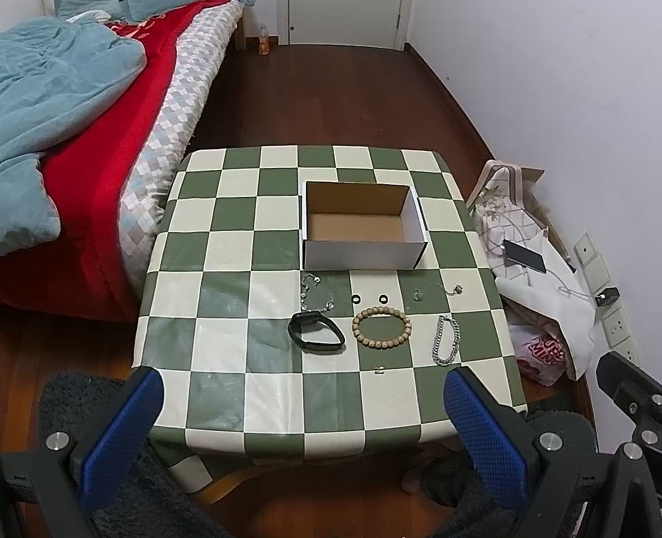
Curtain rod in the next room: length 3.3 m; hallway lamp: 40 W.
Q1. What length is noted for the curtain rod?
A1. 3.3 m

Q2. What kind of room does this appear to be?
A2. A bedroom

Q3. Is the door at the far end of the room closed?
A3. Yes, the door at the far end looks closed.

Q4. Depth-wise, which is further back, point column 410, row 60 or point column 439, row 296?
A4. point column 410, row 60

Q5. Need to know the nearer one: the open cardboard box at column 362, row 255 or point column 488, row 67.
A5. the open cardboard box at column 362, row 255

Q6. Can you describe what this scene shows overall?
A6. A small table with a checkered cover stands in a bedroom, holding an open empty box and several pieces of jewelry, including a beaded bracelet and a silver chain. A bed with red and blue bedding is on the left, and bags sit by the white wall on the right. Two dark gripper fingers with blue pads reach in from the bottom.

